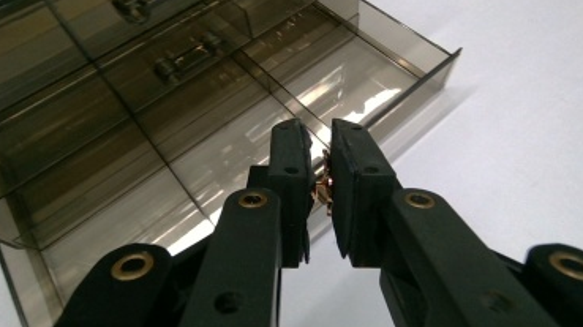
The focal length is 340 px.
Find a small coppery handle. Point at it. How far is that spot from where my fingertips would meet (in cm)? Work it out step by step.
Where the fingertips would meet: pixel (322, 151), depth ~ 11.2 cm
Small coppery handle: pixel (173, 67), depth ~ 15.3 cm
Ahead = object depth - fingertip depth = 15.3 - 11.2 = 4.1 cm
Right of the fingertips ~ -6.3 cm
Down from the fingertips ~ -3.7 cm
Distance = sqrt(ahead**2 + right**2 + down**2) = sqrt(4.1**2 + (-6.3)**2 + (-3.7)**2) = 8.4 cm
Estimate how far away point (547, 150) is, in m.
0.174
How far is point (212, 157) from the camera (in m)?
0.190
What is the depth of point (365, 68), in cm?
21.5
